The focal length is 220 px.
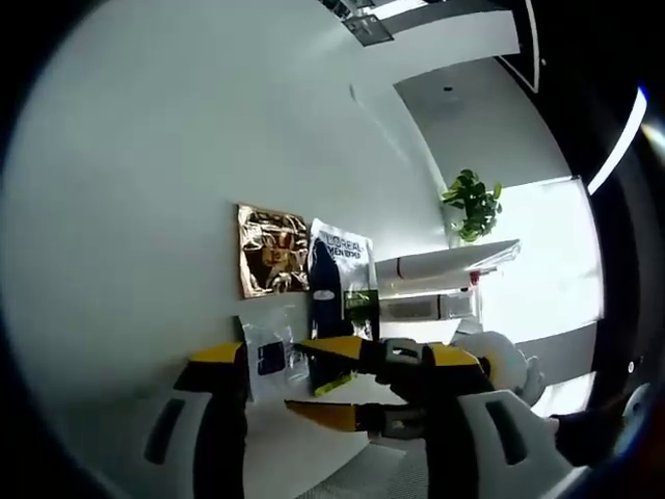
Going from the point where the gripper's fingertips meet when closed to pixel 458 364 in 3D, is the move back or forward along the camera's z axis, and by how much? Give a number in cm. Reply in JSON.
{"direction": "back", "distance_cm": 4.6}

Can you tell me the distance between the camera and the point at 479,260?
7.93 inches

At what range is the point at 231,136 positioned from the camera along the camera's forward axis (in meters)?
0.136

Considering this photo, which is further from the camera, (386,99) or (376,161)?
(386,99)

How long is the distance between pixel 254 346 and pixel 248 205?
9.7 cm

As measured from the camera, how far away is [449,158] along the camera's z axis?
2369 millimetres

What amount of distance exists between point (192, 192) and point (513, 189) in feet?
9.614

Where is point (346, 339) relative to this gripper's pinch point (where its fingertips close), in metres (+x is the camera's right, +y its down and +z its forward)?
(0.010, 0.020, 0.039)

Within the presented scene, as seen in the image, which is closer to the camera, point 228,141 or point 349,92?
point 228,141

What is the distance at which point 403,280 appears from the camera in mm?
264

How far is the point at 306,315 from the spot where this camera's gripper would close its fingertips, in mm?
52

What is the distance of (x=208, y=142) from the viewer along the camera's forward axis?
121 mm

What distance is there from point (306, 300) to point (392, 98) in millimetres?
851

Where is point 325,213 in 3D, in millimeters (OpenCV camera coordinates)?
(-11, -36, 217)

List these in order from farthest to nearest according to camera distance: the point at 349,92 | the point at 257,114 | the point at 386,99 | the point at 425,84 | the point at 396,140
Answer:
1. the point at 425,84
2. the point at 386,99
3. the point at 396,140
4. the point at 349,92
5. the point at 257,114

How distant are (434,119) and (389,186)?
118.49 inches

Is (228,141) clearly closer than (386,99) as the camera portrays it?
Yes

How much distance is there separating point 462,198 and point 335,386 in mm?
1038

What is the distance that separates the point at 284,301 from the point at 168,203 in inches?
4.17

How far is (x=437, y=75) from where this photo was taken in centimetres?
239.4

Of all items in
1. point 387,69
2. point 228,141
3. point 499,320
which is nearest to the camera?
point 228,141

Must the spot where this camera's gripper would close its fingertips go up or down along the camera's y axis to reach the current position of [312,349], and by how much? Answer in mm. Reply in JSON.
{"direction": "down", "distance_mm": 25}

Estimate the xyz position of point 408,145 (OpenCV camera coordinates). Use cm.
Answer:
(24.7, -35.9, 66.2)

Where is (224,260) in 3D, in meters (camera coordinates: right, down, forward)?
(-0.070, 0.006, 0.124)

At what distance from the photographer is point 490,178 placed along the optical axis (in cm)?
206.1

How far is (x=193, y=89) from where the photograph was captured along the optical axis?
10.7 cm

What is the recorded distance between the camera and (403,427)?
11.7 centimetres
